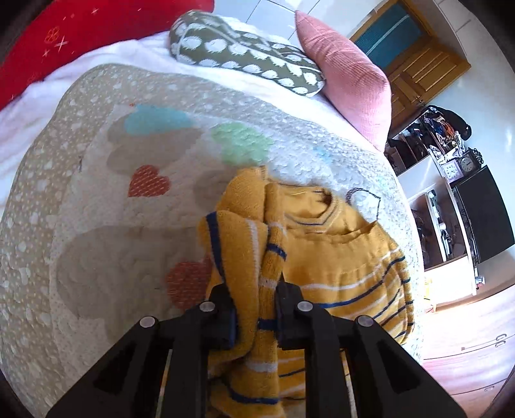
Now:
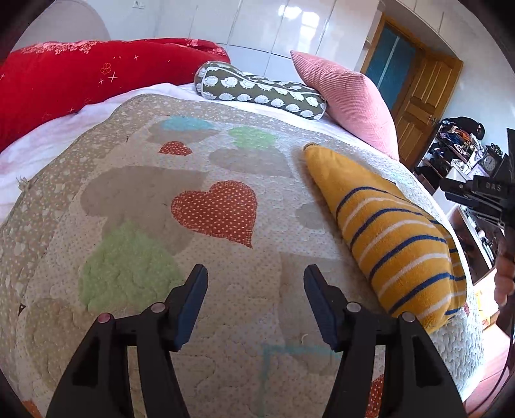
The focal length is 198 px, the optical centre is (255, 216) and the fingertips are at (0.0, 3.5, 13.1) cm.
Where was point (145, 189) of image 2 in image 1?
[127, 270]
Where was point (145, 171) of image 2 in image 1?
[119, 237]
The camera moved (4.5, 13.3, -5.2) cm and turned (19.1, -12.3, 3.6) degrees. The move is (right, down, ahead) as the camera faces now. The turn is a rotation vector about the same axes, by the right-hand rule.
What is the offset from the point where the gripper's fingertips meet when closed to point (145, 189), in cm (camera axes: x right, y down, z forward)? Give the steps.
Match in image 1: (127, 270)
Lens distortion: too large to triangulate
Depth by eye ≈ 19.2 cm
Right of the camera ≈ -12.1 cm
Down from the camera ≈ -2.9 cm
Offset = (right, down, depth) − fingertips = (-12.1, -2.9, 19.2) − (0.0, 3.5, 13.1) = (-12.1, -6.4, 6.1) cm
Is that point where the fingertips would close? no
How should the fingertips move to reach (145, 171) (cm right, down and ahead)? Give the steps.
Match in image 1: (119, 237)
Lens distortion: too large to triangulate
Depth by eye ≈ 21.1 cm
Right of the camera ≈ -13.5 cm
Down from the camera ≈ -5.5 cm
Offset = (right, down, depth) − fingertips = (-13.5, -5.5, 21.1) − (0.0, 3.5, 13.1) = (-13.5, -9.0, 8.0) cm
Is that point where the fingertips would close? no
